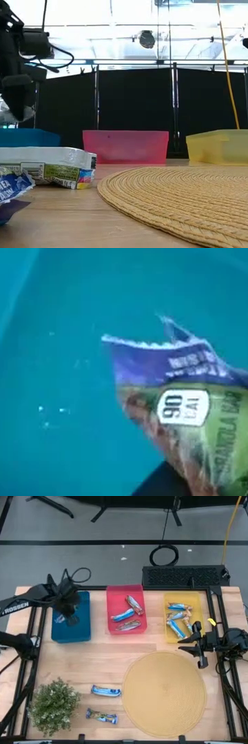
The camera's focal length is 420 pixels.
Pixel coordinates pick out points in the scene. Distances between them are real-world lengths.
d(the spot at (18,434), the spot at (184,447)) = 155 mm.
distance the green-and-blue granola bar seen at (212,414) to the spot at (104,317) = 135 mm.
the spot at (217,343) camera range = 197 mm.
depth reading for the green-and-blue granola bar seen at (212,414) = 78 mm.
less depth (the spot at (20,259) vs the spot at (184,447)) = The spot at (184,447).
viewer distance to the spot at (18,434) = 218 mm.
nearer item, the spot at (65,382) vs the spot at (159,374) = The spot at (159,374).
